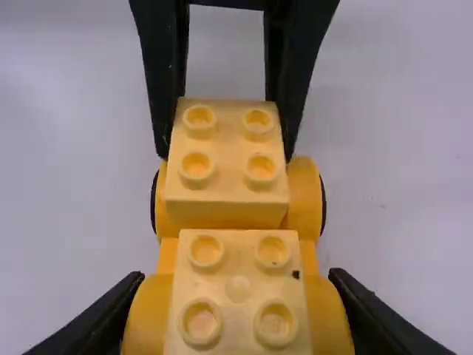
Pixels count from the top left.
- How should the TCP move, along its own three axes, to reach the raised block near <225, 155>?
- Shift 4 millimetres left, 43 millimetres up and 6 millimetres forward.
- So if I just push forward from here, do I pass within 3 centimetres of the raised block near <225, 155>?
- No
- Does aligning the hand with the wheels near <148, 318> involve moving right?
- No
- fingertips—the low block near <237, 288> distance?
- Estimated at 29 millimetres.
